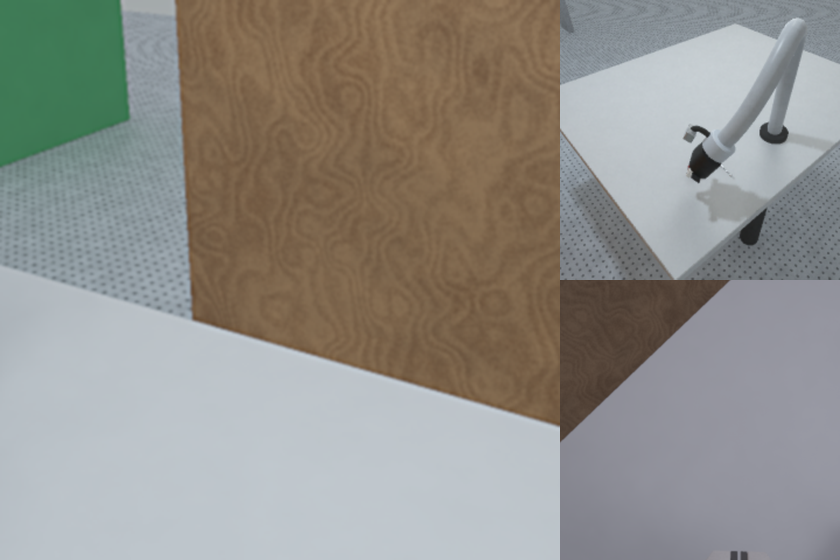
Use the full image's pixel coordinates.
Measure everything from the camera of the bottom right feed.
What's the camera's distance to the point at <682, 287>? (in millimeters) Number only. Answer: 582
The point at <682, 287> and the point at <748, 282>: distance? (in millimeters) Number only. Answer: 374
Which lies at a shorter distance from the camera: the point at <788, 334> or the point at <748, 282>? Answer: point at <788, 334>
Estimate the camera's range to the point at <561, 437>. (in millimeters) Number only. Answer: 584
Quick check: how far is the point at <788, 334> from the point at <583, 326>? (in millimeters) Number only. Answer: 394
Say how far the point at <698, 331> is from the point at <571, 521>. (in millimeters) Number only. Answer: 169
